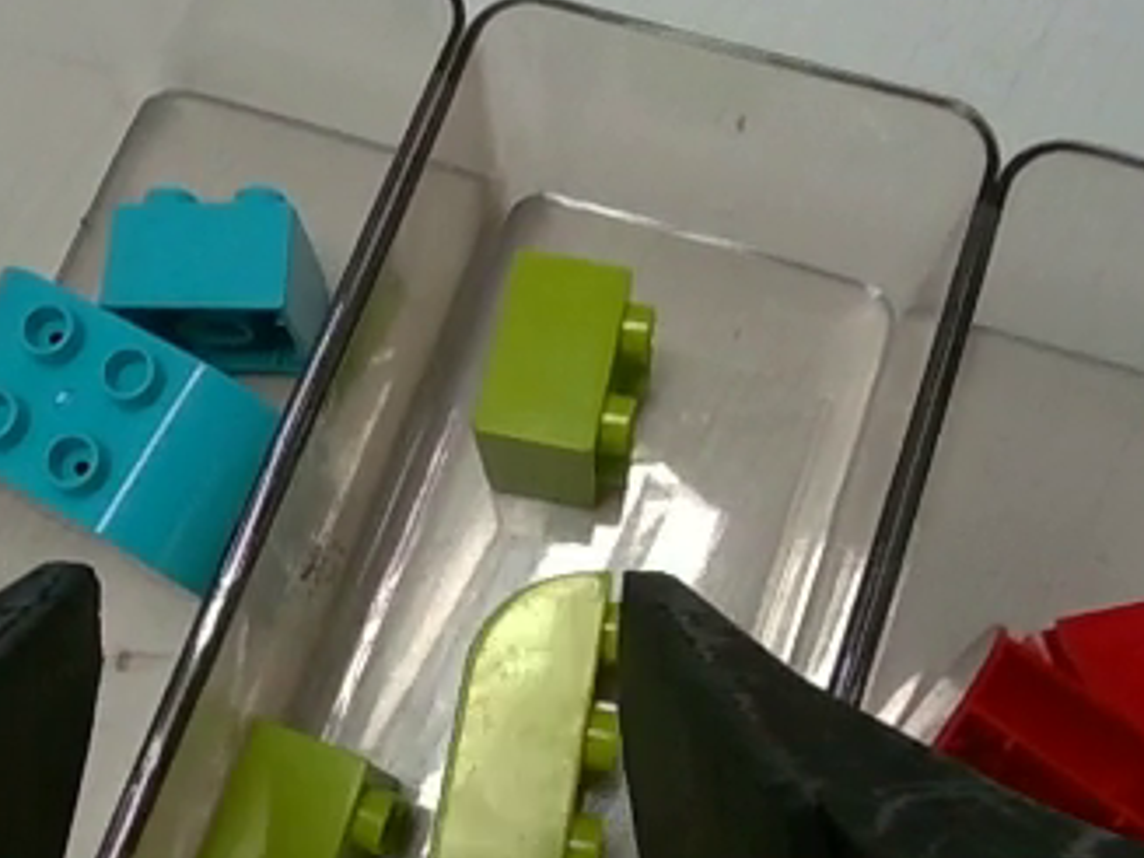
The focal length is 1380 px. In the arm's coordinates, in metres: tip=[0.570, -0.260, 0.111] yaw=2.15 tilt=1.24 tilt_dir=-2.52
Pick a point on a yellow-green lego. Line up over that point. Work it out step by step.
Yellow-green lego: at (540, 730)
Going straight down, the gripper lands at: (452, 730)
Gap right in the picture ≈ 0.016 m
Gap up in the picture ≈ -0.005 m
Picture right, in the arm's axes = (cos(yaw), sin(yaw)) = (cos(2.15), sin(2.15)) = (-0.547, 0.837)
Picture up, in the arm's axes = (-sin(yaw), cos(yaw)) = (-0.837, -0.547)
Move = gap right × picture right + gap up × picture up = 0.016 × (-0.547, 0.837) + (-0.005) × (-0.837, -0.547) = (-0.005, 0.016) m
Goal = tip + move = (0.570, -0.260) + (-0.005, 0.016) = (0.565, -0.244) m
Length of the move = √((-0.005)² + 0.016²) = 0.017 m
Lined up before the move (within 0.02 m)? 0.017 < 0.02, so yes
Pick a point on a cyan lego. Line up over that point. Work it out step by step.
Cyan lego: at (57, 397)
Going straight down, the gripper lands at: (452, 730)
Gap right in the picture ≈ -0.057 m
Gap up in the picture ≈ 0.047 m
Picture right, in the arm's axes = (cos(yaw), sin(yaw)) = (cos(2.15), sin(2.15)) = (-0.547, 0.837)
Picture up, in the arm's axes = (-sin(yaw), cos(yaw)) = (-0.837, -0.547)
Move = gap right × picture right + gap up × picture up = -0.057 × (-0.547, 0.837) + 0.047 × (-0.837, -0.547) = (-0.008, -0.073) m
Goal = tip + move = (0.570, -0.260) + (-0.008, -0.073) = (0.562, -0.333) m
Length of the move = √((-0.008)² + (-0.073)²) = 0.073 m
Lined up before the move (within 0.02 m)? 0.073 ≥ 0.02, so no
